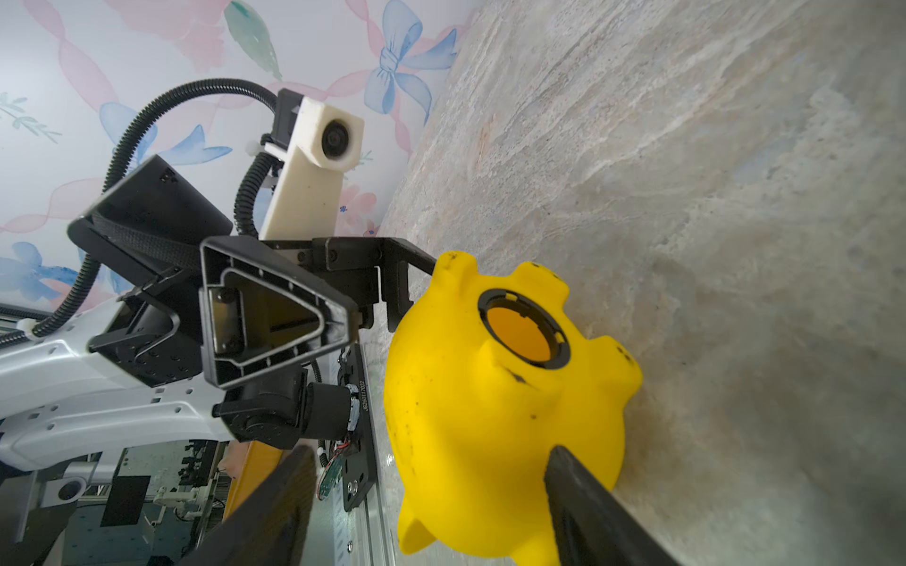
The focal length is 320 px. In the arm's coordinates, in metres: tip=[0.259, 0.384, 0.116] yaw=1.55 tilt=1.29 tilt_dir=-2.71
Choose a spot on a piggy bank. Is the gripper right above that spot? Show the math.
Piggy bank: pixel (501, 386)
Where the gripper would land: (479, 467)
Offset right in the image ≈ 0.015 m
Offset up in the image ≈ 0.021 m
Image right, in the arm's axes = (cos(yaw), sin(yaw)) = (cos(1.55), sin(1.55)) = (0.021, 1.000)
Image up, in the arm's axes = (-sin(yaw), cos(yaw)) = (-1.000, 0.021)
Move = offset right × image right + offset up × image up = 0.015 × (0.021, 1.000) + 0.021 × (-1.000, 0.021) = (-0.021, 0.015) m
New position = tip + move = (0.259, 0.384) + (-0.021, 0.015) = (0.238, 0.399) m
Distance to move = √((-0.021)² + 0.015²) = 0.026 m
Lined up (within 0.02 m)? 0.026 ≥ 0.02, so no
